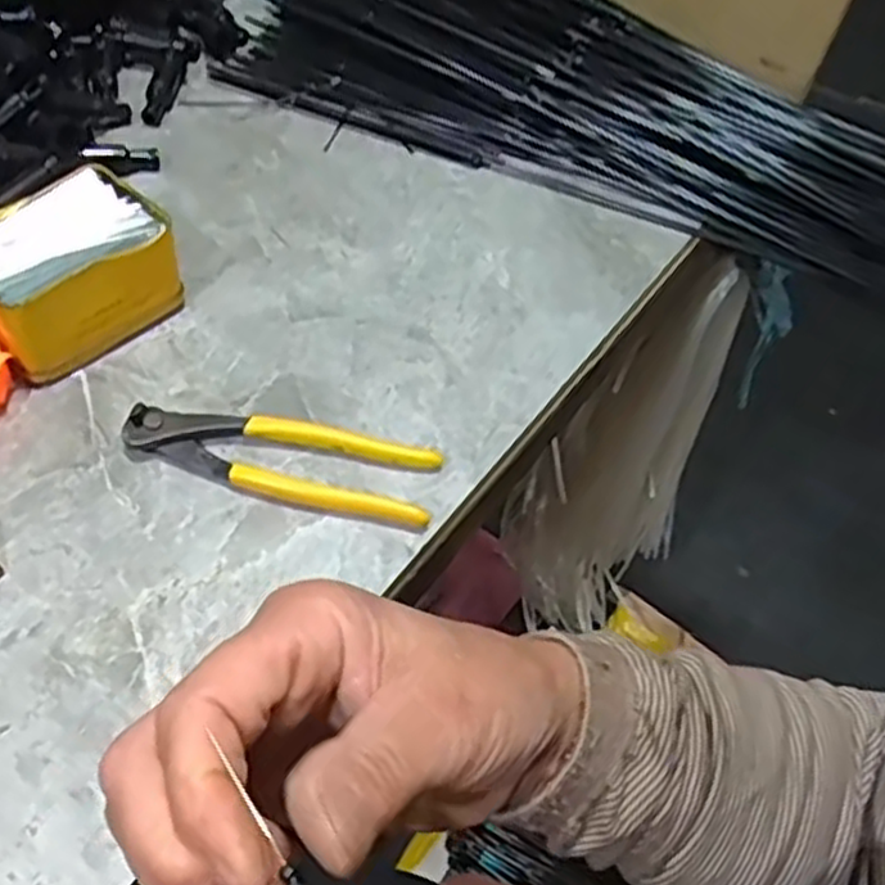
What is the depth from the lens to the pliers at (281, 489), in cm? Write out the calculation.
Edge pixels: (124, 446), (427, 511)
Physical span across the view ≈ 16.3 cm
Apparent span = √((427 - 124)² + (511 - 446)²) = 310 px
Focal length ≈ 920 px
Depth = focal length · physical span / apparent span = 920 · 16.3 / 310 = 48.4 cm
